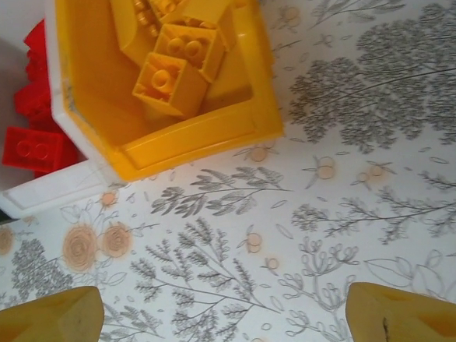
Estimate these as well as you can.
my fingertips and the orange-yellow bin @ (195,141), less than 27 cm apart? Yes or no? yes
